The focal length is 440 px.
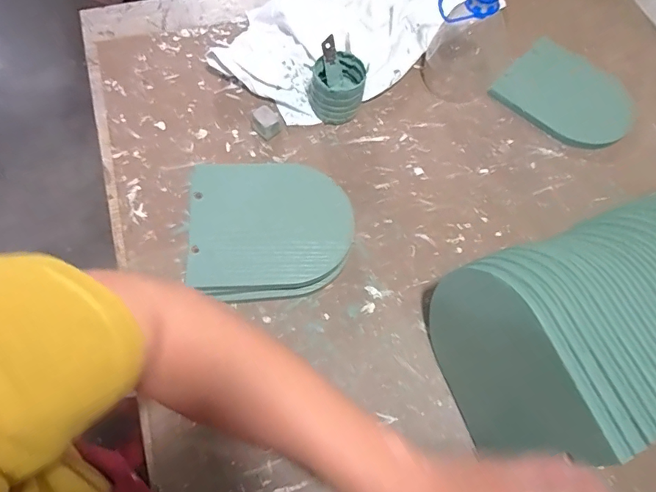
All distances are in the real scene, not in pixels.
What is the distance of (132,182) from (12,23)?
2236mm

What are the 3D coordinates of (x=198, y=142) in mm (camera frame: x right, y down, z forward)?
(-163, -131, 553)

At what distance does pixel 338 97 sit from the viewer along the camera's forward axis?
0.521 metres

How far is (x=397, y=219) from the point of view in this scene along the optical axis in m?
0.520

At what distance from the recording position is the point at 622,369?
33.1 cm

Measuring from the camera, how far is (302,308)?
0.467 metres

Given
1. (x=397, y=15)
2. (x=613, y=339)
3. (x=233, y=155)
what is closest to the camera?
(x=613, y=339)

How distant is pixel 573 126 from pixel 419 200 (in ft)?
0.830

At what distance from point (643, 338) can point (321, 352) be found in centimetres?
27.9

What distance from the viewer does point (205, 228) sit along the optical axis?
46.5 centimetres

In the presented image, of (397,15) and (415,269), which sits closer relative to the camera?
(415,269)

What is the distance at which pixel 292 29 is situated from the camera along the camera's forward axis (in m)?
0.592

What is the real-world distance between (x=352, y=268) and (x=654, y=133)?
0.463 meters

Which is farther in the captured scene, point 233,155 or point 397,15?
point 397,15

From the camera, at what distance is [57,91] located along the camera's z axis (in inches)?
73.95

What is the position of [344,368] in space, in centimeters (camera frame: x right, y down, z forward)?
(1.6, 12.4, 44.5)

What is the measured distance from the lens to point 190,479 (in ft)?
1.237

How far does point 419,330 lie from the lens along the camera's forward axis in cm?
46.5

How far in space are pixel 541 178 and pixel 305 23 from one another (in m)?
0.377

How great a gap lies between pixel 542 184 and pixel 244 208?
370mm

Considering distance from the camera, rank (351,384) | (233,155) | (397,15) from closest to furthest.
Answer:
(351,384) → (233,155) → (397,15)

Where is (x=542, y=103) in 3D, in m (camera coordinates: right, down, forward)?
(0.296, -0.196, 0.603)

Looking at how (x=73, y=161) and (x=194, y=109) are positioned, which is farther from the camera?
(x=73, y=161)
